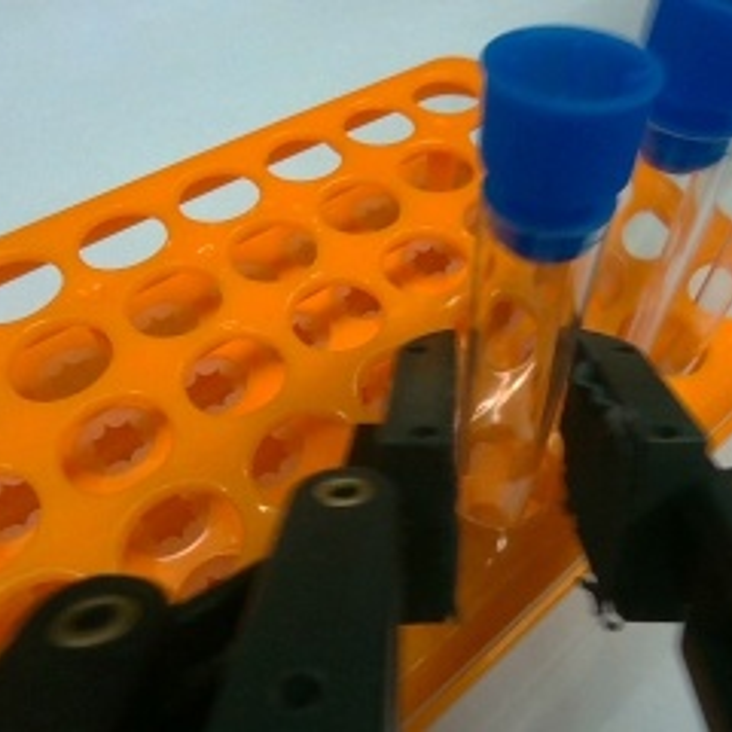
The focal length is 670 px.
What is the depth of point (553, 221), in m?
0.06
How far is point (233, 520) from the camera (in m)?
0.10
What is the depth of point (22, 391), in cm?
11.8
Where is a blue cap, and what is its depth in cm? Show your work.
Pixel: (574, 80)
Opposite edges: (480, 142), (635, 147)
Size in the image = sqrt((635 - 480)^2 + (147 - 142)^2) = 155 px
Real size: about 1.3 cm
Depth = focal length * real size / size in the image = 670 * 1.3 / 155 = 5.6 cm
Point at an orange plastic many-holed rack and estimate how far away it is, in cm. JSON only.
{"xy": [86, 391], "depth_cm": 11.7}
